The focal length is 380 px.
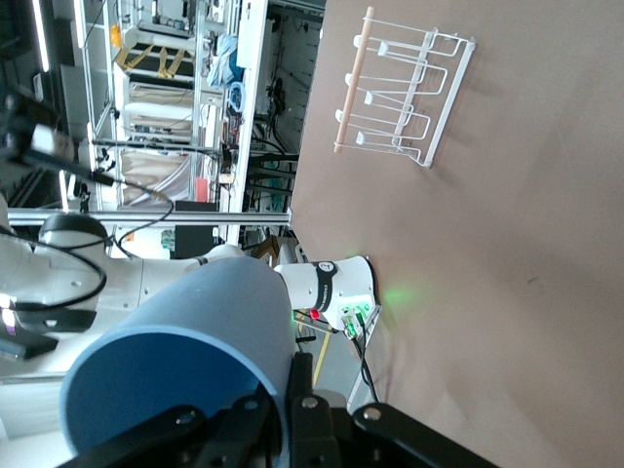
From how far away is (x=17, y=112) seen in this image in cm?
38.9

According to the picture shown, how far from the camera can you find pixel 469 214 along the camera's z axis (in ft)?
2.14

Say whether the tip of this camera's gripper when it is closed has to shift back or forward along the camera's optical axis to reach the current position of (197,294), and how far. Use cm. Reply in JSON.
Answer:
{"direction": "back", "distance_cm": 2.0}

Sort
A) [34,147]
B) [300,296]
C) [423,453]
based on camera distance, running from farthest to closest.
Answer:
[300,296] → [34,147] → [423,453]

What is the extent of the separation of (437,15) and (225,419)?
2.728 feet

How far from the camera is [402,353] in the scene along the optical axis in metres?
0.84

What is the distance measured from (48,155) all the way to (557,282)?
25.13 inches

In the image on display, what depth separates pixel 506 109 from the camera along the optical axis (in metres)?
0.58

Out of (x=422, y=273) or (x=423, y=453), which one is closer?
(x=423, y=453)

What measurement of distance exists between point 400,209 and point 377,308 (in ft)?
0.84

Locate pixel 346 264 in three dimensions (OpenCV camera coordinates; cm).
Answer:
(8.2, 7.5, 97.3)

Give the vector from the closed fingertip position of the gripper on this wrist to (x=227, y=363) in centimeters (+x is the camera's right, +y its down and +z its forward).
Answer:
(-3.6, 1.0, 4.1)

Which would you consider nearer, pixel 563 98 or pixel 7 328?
pixel 7 328

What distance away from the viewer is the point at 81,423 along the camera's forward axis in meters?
0.13

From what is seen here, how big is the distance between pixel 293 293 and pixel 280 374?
774mm

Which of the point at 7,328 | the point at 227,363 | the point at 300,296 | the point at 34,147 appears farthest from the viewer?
the point at 300,296

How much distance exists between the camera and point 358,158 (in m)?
1.04

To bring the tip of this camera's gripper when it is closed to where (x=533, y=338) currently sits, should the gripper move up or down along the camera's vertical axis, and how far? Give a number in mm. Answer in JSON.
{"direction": "down", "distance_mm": 88}

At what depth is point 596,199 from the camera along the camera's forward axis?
0.46 metres

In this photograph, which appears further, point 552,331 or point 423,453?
point 552,331

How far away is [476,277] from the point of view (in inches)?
25.12

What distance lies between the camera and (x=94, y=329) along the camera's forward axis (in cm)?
46.7

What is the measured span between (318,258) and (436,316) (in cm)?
62.9

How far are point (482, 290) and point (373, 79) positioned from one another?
1.856ft

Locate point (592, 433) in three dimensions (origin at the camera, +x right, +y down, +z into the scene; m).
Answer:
(0.343, 0.244, 0.462)

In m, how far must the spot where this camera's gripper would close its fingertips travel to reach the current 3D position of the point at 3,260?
0.40

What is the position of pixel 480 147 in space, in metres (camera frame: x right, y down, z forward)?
(0.278, -0.147, 0.630)
